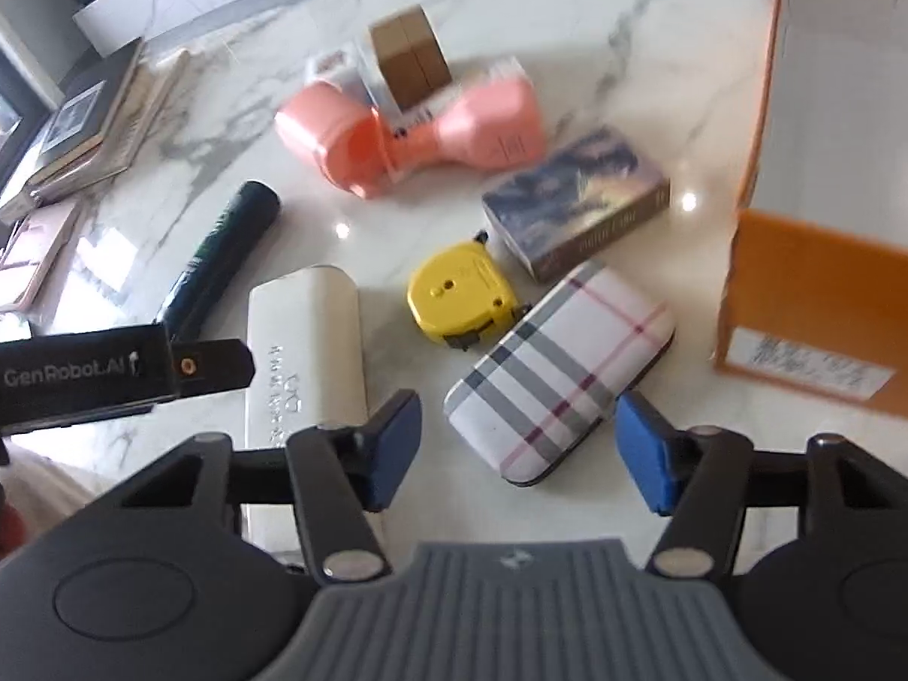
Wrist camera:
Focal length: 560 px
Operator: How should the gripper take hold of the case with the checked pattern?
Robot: Align the fingers with its two long sides and close them gently, so that the case is held across its narrower dimension without being crushed.
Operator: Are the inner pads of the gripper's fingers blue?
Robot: Yes, they are blue.
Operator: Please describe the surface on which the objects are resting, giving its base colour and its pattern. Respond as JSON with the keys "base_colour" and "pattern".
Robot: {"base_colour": "white", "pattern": "grey marble veining"}
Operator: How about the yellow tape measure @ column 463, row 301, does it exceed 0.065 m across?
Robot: Nope
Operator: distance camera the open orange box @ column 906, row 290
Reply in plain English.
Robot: The open orange box @ column 906, row 290 sits about 0.145 m away.
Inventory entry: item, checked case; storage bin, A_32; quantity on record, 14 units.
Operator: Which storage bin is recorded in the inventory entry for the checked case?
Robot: Bin A_32.
